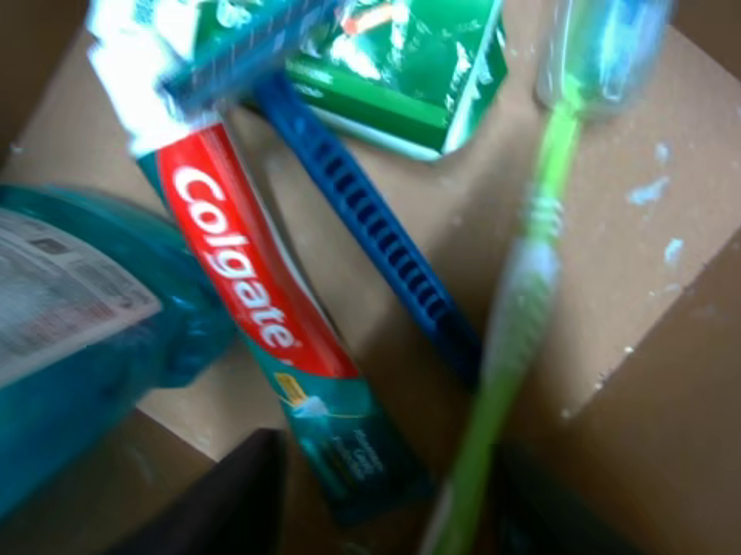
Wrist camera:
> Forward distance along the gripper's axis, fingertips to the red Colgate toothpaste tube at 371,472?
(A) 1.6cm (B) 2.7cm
(B)
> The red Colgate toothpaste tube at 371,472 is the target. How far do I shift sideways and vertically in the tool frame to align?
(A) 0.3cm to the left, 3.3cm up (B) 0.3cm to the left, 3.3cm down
(B)
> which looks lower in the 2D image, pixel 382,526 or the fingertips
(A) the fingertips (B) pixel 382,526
(B)
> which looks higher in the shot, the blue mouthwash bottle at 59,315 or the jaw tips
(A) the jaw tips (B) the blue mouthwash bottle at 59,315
(B)
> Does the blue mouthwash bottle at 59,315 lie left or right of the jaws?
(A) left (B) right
(A)
